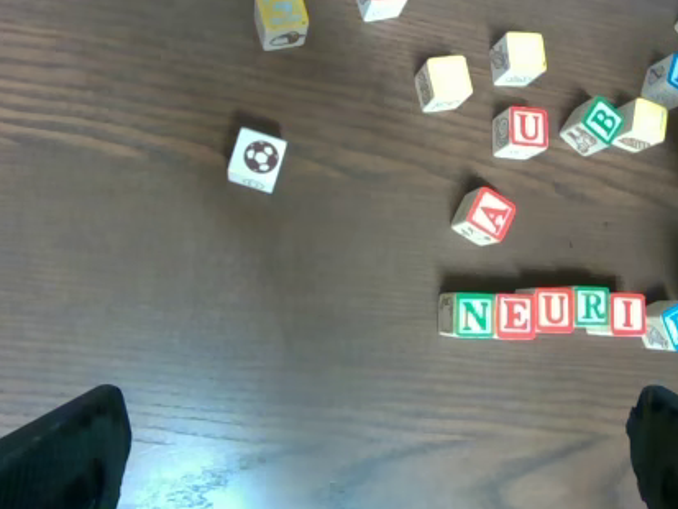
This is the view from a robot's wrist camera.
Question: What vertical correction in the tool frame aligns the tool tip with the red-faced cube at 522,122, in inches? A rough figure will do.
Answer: 1 in down

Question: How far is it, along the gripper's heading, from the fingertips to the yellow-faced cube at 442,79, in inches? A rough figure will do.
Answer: 12 in

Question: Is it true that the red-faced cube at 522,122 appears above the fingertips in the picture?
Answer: yes

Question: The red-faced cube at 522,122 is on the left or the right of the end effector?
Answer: right

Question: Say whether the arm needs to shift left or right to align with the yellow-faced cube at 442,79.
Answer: right

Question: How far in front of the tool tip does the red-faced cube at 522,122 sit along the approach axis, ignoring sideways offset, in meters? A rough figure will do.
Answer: 0.31 m

